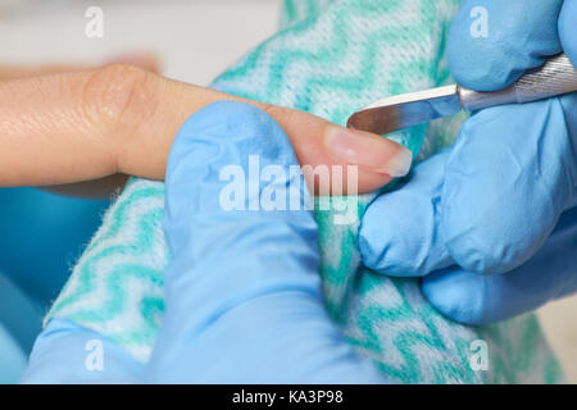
Can you measure the surface at (273, 214) to the tool's metal blade at pixel (407, 110)? Report lengths in m. Leave out the unit.
=> 0.03
Between the surface at (228, 349) and the tool's metal blade at pixel (407, 110), which is nearer the lens?
=> surface at (228, 349)
Say the depth of the surface at (273, 214). Report lengths in m. Leave out the unit.
=> 0.15
From the surface at (413, 341), how far is the surface at (267, 153)? Report lengths in m. Leave out the unit.
=> 0.04
Estimate the distance from the camera to the surface at (413, 341). Report lengths in m. Leave out the unit.
=> 0.16
